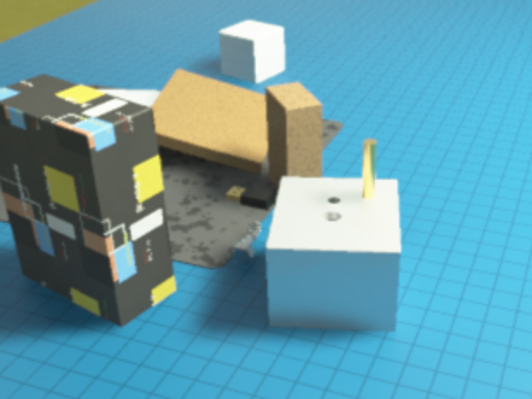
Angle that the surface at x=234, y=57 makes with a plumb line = 0°
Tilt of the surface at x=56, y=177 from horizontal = 90°
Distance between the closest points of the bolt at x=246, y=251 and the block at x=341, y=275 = 1.7 cm
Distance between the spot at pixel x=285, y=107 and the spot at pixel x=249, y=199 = 7.2 cm
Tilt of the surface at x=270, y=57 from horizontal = 90°
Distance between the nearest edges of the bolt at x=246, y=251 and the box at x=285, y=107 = 4.2 cm
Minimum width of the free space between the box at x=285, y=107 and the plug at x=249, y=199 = 0.7 cm
